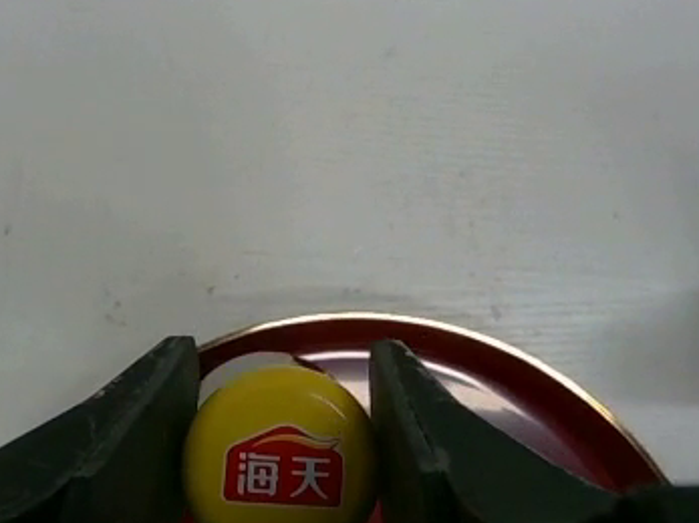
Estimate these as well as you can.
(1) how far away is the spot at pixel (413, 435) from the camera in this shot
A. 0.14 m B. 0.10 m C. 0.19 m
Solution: B.
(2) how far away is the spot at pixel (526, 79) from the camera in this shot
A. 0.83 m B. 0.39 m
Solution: B.
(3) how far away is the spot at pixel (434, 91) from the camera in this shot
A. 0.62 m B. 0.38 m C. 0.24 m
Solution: B.
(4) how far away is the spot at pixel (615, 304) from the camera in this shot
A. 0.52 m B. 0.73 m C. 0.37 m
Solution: C.
